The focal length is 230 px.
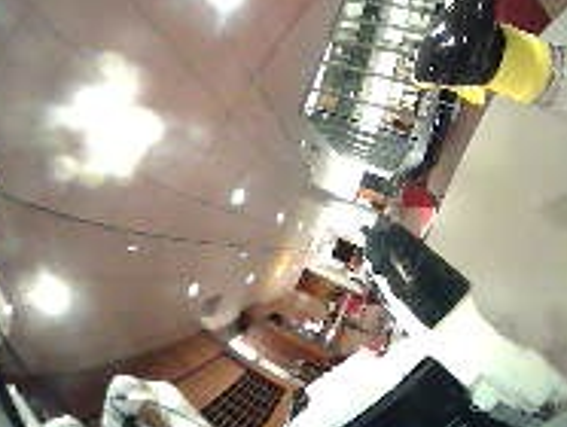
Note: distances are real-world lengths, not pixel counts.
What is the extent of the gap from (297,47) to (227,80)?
5.211 ft

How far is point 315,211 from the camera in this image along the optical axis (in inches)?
257.90

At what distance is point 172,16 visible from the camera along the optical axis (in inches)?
58.68

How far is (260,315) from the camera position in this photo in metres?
6.198

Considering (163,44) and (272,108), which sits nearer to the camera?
(163,44)

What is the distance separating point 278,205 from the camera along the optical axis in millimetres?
5026

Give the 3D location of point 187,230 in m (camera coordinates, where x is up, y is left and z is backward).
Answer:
(-0.264, 1.307, -3.122)

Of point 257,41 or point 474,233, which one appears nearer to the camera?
point 474,233

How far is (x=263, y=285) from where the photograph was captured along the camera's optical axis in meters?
6.240

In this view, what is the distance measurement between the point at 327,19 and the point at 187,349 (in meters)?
6.781

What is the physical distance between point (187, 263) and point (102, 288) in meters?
1.320

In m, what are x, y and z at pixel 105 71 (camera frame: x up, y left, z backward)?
(1.036, 1.459, -1.344)

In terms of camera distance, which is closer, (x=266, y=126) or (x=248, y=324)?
(x=266, y=126)

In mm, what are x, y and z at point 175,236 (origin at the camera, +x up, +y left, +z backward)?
(-341, 1414, -2969)

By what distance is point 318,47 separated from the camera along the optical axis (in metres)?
3.561

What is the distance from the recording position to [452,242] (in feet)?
1.736

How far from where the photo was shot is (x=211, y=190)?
10.408 feet

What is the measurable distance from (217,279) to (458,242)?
431.3 centimetres

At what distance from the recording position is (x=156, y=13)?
1.370 meters

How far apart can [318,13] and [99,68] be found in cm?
365.2

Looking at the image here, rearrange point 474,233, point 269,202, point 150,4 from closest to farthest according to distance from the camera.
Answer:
point 474,233
point 150,4
point 269,202

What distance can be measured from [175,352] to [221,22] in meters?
5.070

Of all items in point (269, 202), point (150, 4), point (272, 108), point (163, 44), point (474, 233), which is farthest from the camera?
point (269, 202)
